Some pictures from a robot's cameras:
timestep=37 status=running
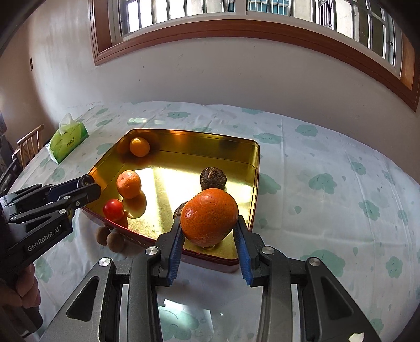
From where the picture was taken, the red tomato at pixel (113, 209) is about 183 mm away.
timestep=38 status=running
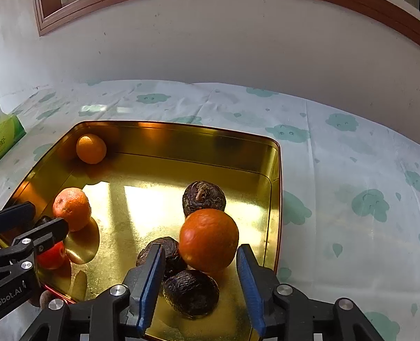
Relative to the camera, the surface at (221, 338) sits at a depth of 112 mm.
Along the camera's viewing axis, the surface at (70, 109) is 380 mm out.
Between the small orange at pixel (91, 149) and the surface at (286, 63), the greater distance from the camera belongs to the surface at (286, 63).
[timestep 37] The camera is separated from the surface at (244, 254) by 79 mm.
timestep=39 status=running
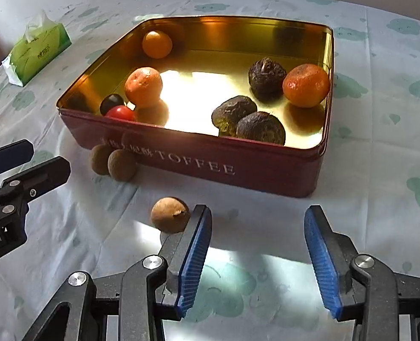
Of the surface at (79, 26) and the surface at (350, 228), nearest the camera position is the surface at (350, 228).
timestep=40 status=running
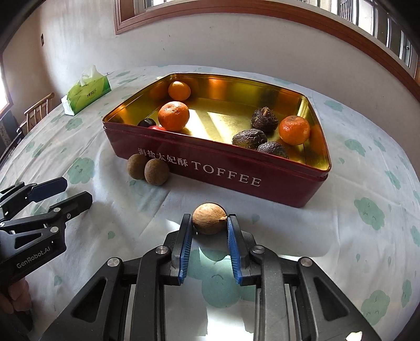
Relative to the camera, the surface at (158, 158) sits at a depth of 145 mm.
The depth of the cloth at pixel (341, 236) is 112 mm.
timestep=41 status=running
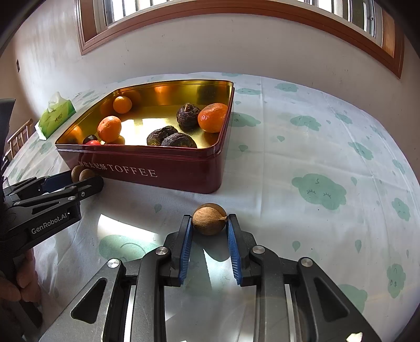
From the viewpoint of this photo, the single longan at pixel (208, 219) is 110 mm away.
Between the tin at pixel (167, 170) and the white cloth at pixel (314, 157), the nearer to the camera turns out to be the tin.
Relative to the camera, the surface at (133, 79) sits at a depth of 454 mm.
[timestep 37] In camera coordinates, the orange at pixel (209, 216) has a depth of 93 mm.
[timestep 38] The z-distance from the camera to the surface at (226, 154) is 216 mm.
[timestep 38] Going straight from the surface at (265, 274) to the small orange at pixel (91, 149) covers 226 mm.
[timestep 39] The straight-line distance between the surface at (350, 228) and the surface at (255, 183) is 72 mm.
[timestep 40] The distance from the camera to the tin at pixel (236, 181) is 137 mm.
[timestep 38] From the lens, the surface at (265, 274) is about 84 mm away.
